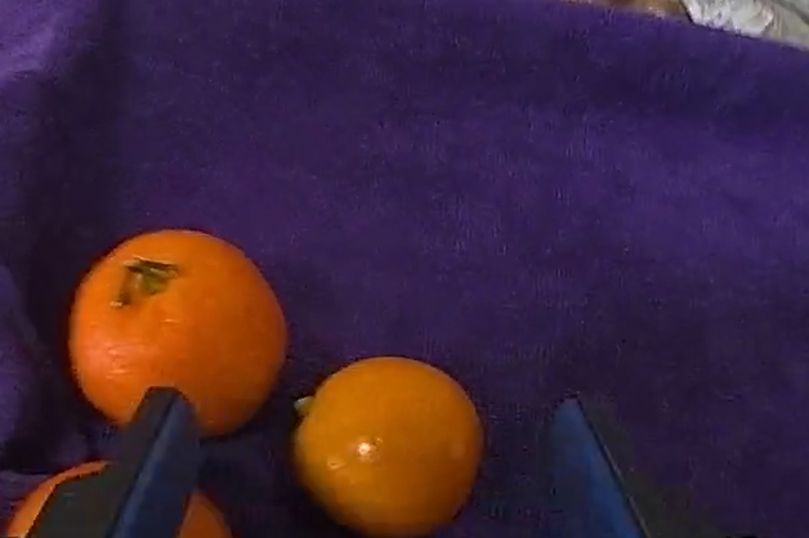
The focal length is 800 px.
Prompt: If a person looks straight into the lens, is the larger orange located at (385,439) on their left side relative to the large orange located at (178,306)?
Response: yes

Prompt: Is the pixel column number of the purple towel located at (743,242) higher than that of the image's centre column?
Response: yes

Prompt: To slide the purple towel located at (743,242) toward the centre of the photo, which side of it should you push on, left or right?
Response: right

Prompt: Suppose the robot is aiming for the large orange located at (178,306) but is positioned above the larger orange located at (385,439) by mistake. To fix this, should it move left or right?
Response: left

